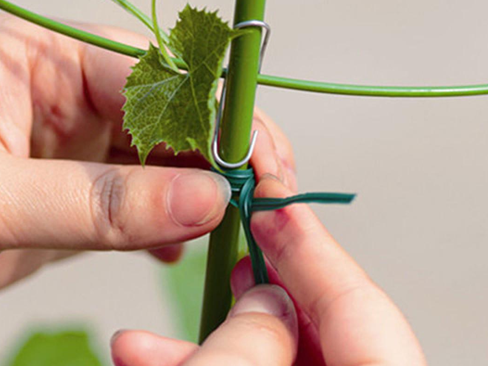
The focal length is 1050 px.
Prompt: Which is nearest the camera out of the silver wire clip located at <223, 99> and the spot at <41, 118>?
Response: It looks like the silver wire clip located at <223, 99> is nearer.

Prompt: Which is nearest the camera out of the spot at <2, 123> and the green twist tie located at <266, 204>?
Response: It looks like the green twist tie located at <266, 204> is nearer.

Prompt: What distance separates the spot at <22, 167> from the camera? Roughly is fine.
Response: Depth: 32cm.

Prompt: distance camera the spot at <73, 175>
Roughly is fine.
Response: Roughly 32cm.

